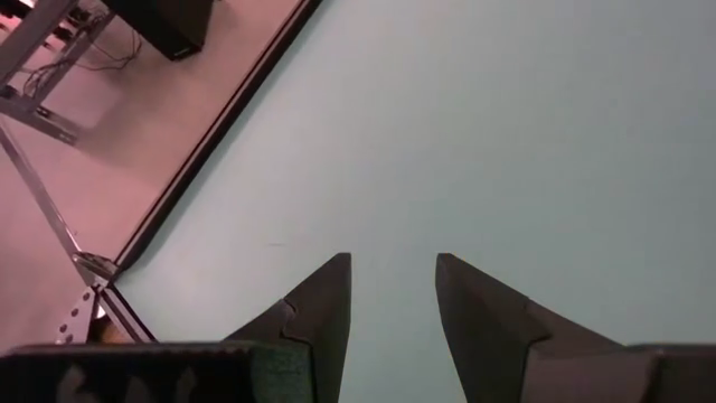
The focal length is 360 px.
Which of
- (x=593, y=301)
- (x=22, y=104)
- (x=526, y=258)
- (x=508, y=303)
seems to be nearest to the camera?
(x=508, y=303)

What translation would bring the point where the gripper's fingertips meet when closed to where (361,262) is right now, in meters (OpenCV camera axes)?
(-0.009, 0.030, 0.205)

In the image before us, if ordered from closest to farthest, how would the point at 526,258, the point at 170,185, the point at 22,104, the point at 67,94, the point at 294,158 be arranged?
the point at 526,258 < the point at 294,158 < the point at 170,185 < the point at 22,104 < the point at 67,94

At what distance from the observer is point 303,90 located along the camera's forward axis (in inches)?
16.91

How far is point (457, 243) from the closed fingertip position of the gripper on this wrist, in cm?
19.0

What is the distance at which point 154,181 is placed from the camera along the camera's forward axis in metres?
1.889

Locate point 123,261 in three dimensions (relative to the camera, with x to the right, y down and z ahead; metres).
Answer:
(-0.276, 0.065, 0.418)

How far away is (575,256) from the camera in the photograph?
0.251 metres

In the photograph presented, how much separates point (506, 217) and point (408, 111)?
14.4cm

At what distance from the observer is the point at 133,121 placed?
220.1 centimetres

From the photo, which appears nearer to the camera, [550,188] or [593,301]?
[593,301]

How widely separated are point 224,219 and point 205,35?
2283mm

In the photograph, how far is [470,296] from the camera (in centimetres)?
7.8

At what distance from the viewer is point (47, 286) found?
6.253 ft

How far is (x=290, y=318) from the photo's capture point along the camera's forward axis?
66mm

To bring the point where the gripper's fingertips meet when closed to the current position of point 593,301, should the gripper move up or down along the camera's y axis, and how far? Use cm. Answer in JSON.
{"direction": "down", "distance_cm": 4.5}

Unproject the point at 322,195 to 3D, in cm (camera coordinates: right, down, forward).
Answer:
(-3.8, -1.0, 35.9)

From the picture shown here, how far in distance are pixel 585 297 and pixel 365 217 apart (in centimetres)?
17.9

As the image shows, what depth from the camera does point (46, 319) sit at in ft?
5.922

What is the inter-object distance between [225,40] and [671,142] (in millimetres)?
2352

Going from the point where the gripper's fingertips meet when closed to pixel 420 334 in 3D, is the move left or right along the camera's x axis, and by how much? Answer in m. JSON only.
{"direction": "right", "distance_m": 0.034}

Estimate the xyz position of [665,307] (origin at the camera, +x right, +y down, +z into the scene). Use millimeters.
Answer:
(188, 63, 221)

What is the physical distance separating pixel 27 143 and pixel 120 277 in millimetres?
3161

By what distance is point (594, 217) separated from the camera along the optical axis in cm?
25.6

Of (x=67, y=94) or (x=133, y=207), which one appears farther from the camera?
(x=67, y=94)

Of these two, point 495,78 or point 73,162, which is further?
point 73,162

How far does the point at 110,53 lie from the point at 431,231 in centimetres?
329.1
